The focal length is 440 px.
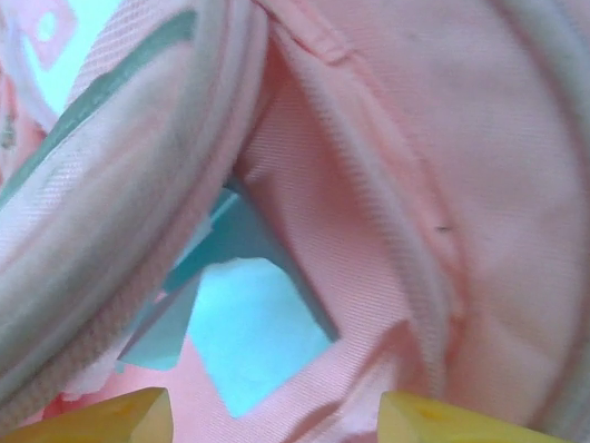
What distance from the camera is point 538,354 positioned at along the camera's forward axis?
98 millimetres

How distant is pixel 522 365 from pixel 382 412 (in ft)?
0.116

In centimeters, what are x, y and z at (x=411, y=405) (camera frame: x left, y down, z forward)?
(-2.1, 3.4, 8.1)

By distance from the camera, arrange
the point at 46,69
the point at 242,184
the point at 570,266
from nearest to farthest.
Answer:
the point at 570,266
the point at 242,184
the point at 46,69

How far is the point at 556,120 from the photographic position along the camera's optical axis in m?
0.096

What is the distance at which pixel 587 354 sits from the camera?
9.3 centimetres

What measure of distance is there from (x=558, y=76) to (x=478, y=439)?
0.245ft

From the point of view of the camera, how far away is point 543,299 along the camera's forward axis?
0.097m

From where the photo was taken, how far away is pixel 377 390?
0.116m

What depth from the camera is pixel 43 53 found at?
6.99 inches

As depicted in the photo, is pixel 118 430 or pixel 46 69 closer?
pixel 118 430

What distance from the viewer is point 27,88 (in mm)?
183

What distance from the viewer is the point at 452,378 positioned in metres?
0.106

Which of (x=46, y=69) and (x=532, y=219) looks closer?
(x=532, y=219)

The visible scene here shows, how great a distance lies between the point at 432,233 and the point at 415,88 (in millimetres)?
34

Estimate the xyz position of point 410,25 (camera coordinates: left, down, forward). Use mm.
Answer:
(-27, -46, 106)

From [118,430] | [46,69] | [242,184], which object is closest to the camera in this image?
[118,430]

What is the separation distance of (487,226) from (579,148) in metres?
0.024

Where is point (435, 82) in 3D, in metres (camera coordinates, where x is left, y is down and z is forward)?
(-0.032, -0.032, 0.104)

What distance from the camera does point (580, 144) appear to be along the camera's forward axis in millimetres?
94

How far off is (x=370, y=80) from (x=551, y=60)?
38mm

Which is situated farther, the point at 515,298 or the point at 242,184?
the point at 242,184

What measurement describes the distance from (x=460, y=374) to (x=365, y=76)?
0.075 metres
